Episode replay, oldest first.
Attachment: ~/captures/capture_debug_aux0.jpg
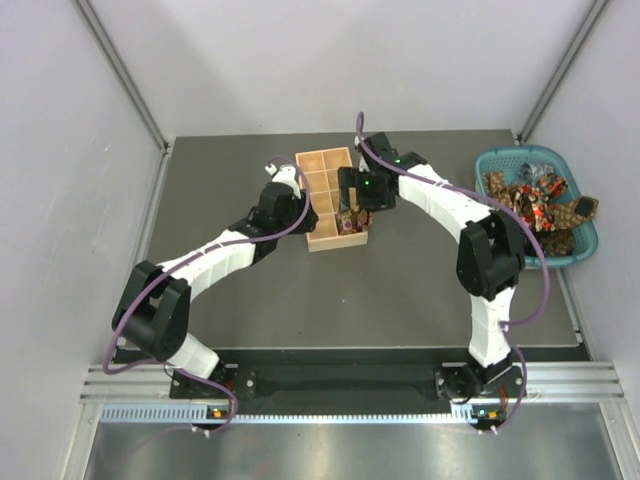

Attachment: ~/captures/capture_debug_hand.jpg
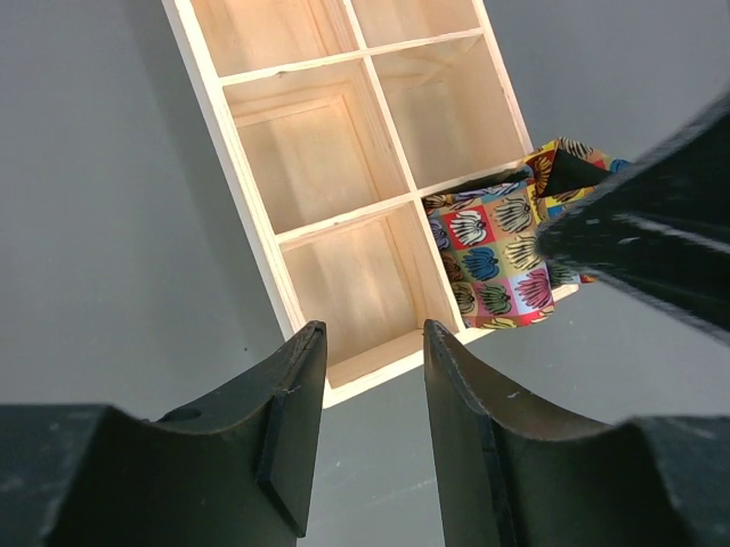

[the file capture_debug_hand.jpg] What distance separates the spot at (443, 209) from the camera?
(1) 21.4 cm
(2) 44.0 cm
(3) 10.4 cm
(1)
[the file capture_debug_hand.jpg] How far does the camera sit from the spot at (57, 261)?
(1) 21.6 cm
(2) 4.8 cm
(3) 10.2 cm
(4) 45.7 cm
(1)
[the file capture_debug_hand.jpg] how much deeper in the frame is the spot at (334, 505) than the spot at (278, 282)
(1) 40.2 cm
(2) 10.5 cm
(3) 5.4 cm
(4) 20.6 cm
(3)
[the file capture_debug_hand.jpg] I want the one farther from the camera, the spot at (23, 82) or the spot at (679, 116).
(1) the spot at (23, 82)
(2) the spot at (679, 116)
(2)
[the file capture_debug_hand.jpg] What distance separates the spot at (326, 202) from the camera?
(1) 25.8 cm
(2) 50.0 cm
(1)
